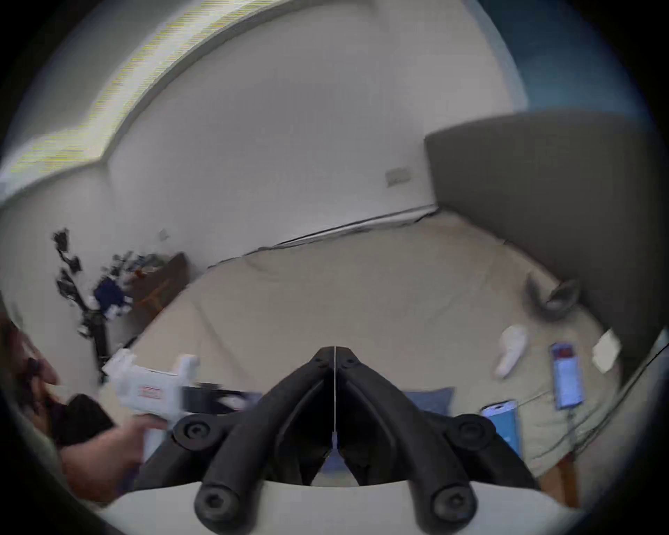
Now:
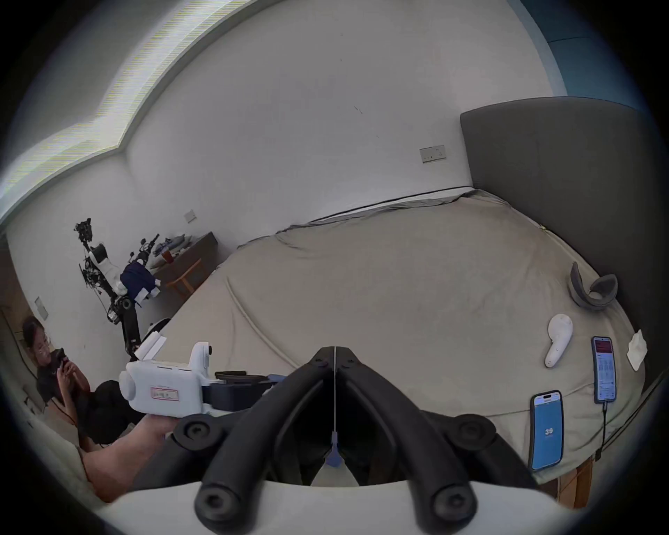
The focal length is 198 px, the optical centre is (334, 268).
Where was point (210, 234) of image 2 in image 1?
[181, 254]
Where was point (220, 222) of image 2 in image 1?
[191, 242]
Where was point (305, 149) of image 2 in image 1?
[275, 172]
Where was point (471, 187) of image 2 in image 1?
[435, 207]
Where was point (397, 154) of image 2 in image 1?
[363, 177]
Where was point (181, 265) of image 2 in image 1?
[152, 284]
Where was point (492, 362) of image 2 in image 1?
[448, 371]
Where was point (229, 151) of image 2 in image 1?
[203, 171]
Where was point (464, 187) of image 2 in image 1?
[429, 208]
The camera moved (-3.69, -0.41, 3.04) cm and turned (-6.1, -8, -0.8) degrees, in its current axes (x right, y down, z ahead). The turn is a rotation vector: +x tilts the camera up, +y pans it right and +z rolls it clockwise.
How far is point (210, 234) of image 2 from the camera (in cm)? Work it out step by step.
Match in image 1: (181, 254)
Lens distortion: too large to triangulate
Depth ≈ 170.5 cm
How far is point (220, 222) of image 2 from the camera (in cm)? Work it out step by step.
Match in image 1: (191, 242)
Lens distortion: too large to triangulate
Depth ≈ 163.8 cm
